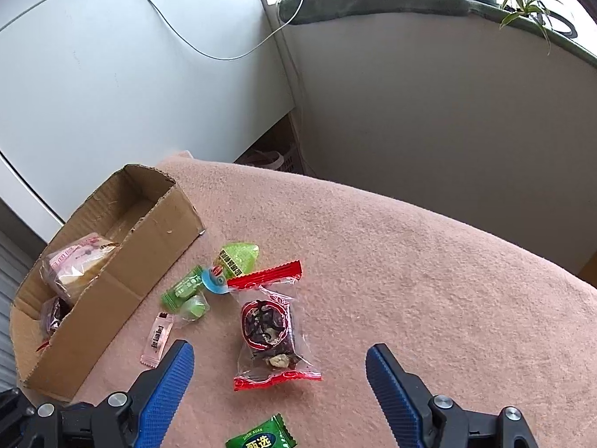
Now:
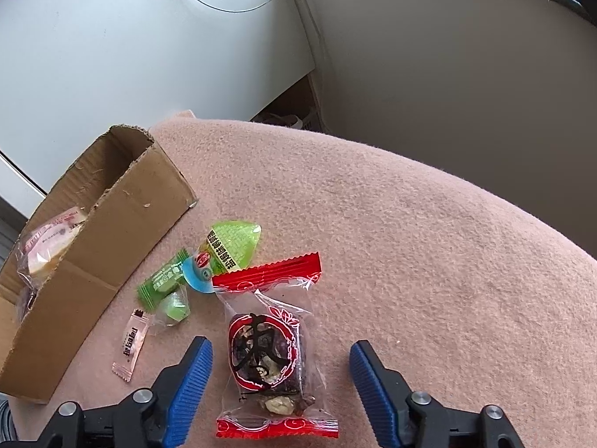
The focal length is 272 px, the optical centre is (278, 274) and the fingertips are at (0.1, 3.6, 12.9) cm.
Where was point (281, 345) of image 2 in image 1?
[278, 319]
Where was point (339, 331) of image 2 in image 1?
[316, 313]
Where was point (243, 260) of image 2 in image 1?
[247, 269]
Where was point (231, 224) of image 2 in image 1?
[236, 245]
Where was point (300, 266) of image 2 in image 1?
[288, 270]
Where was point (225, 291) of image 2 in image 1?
[236, 290]
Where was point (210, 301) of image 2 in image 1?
[223, 300]
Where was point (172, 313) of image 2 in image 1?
[195, 310]
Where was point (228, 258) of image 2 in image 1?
[237, 268]
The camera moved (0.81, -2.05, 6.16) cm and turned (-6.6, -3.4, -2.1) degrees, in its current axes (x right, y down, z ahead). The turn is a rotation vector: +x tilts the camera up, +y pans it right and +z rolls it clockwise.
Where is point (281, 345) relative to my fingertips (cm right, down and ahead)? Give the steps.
Same point in image 1: (278, 319)
Lens distortion: small
Without the rotation = (278, 319) rotated by (6.6, 3.4, 2.1) degrees = (293, 288)
Disparity in y = 288 - 345 = -57 px
Pixels from centre = 288 - 274 = 14 px
Depth = (focal length * move down - pixels from centre * move ahead) / disparity = (272 * (-2.05) - 14 * 6.16) / (-57) = (-557.6 - 86.24) / (-57) = -643.84 / (-57) = 11.3 cm
Right of the camera = (x - centre x) * depth / focal length = (281 - 278) * 11.3 / 272 = 0.1 cm
Down from the camera = (y - centre y) * depth / focal length = (345 - 274) * 11.3 / 272 = 2.9 cm
From the fingertips = (right, down, depth) - fingertips = (0.1, 2.9, 11.3) - (0.1, 3.6, 12.9) = (0.0, -0.7, -1.6) cm
Between the fingers? maybe
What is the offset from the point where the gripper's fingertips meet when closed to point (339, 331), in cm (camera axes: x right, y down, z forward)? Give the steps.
Same point in image 1: (316, 313)
Lens distortion: small
Without the rotation = (316, 313) rotated by (6.6, 3.4, 2.1) degrees = (331, 283)
Disparity in y = 283 - 331 = -48 px
Pixels from centre = 283 - 274 = 9 px
Depth = (focal length * move down - pixels from centre * move ahead) / disparity = (272 * (-2.05) - 9 * 6.16) / (-48) = (-557.6 - 55.44) / (-48) = -613.04 / (-48) = 12.8 cm
Right of the camera ≈ 3.0 cm
Down from the camera ≈ 2.8 cm
From the fingertips = (right, down, depth) - fingertips = (3.0, 2.8, 12.8) - (0.1, 3.6, 12.9) = (2.9, -0.8, -0.1) cm
Between the fingers? maybe
